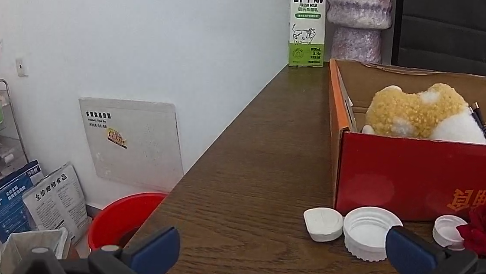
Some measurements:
[request] If a robot asked for the item further right, in the camera's view, chose wrongly, which did it take, the small white cap at [323, 221] or the plush toy?
[reply] the small white cap
[request] If you tore the picture into two strips with a vertical tear separating the plush toy from the small white cap at [323, 221], which strip would the small white cap at [323, 221] be on, the left or right strip?
[reply] left
[request] If this picture were projected onto a translucent screen, which side would the red cardboard box at [421, 180] be on for someone watching from behind it: right or left?
[reply] left
